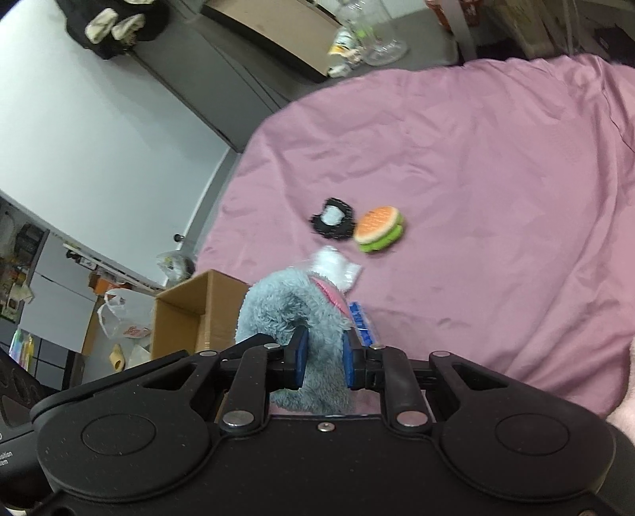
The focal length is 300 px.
> what is distance of the point at [512, 176] to the camera
Options: 28.7 centimeters | 52.1 centimeters
28.7 centimeters
> What's the spatial distance between the point at [496, 160] and the point at [549, 122]?
Options: 10.8 centimeters | 17.1 centimeters
10.8 centimeters
> Tell me the distance from the viewpoint to the point at [543, 366].
Options: 13.3 centimeters | 27.8 centimeters | 19.2 centimeters
19.2 centimeters
> How far is the point at [534, 332] from where the picture was taken?
Options: 46.2 centimeters | 21.2 centimeters | 9.7 centimeters
21.2 centimeters
> Tell me the distance from the viewpoint to the point at [549, 122].
Options: 159.9 centimeters | 88.9 centimeters | 49.4 centimeters | 27.5 centimeters
27.5 centimeters
> Say which is more distant from the camera: the point at [388, 54] or the point at [507, 162].
Options: the point at [507, 162] | the point at [388, 54]
the point at [388, 54]
> What's the z-distance of the point at [496, 160] from the camera?
Options: 17.2 centimeters | 9.7 centimeters | 30.6 centimeters
30.6 centimeters
